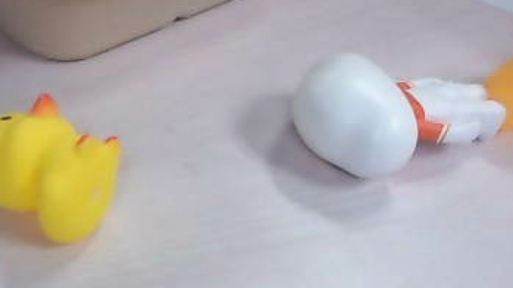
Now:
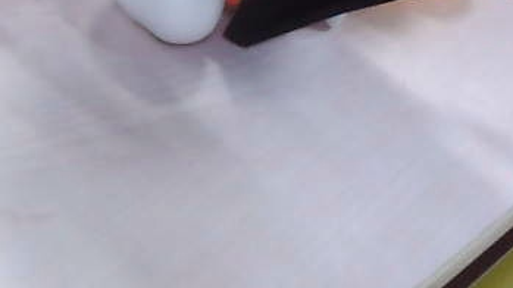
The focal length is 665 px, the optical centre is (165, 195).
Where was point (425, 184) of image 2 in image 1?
out of view
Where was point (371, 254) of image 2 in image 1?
out of view
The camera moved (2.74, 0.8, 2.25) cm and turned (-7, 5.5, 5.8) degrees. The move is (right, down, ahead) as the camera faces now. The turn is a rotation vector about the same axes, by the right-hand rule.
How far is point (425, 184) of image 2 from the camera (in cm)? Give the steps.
Match in image 1: out of view, so can't triangulate
Depth by eye ≈ 21.1 cm
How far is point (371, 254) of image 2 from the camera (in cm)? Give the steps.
Match in image 1: out of view, so can't triangulate
Depth by eye ≈ 19.3 cm
